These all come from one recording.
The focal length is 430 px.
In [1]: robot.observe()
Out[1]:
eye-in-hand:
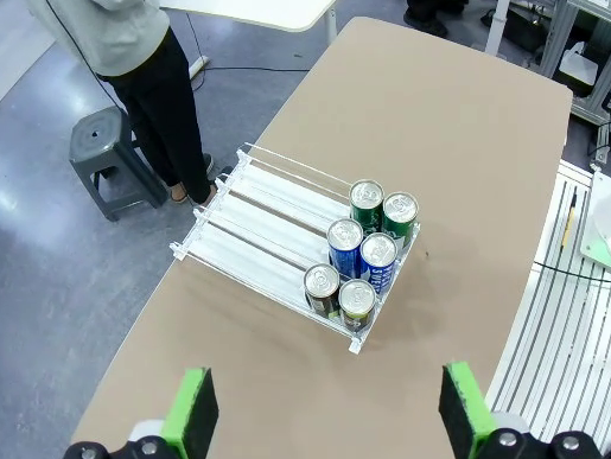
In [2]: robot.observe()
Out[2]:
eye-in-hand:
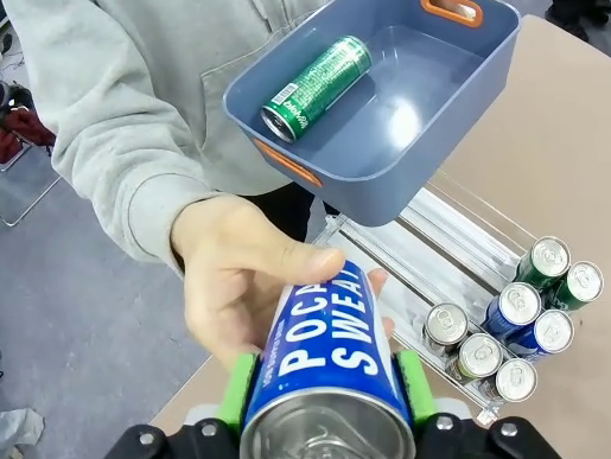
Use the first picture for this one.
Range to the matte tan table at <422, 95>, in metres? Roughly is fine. 0.88
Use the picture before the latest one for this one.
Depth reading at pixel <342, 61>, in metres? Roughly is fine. 0.96
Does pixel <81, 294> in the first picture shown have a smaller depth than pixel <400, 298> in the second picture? No
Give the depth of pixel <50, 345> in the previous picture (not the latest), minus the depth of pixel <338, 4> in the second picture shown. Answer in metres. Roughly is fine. 1.21
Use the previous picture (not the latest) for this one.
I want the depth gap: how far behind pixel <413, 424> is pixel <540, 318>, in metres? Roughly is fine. 0.17
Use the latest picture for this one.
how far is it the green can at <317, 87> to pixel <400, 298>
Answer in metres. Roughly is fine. 0.33
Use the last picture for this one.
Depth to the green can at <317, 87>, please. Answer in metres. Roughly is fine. 0.43
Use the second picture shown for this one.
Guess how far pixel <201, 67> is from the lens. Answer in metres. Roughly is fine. 0.49
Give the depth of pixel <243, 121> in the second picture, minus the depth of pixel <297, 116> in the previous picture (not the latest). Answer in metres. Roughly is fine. -0.46
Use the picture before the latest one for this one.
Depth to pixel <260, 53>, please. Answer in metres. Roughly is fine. 2.32
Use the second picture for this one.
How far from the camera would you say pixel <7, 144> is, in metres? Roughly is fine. 1.73
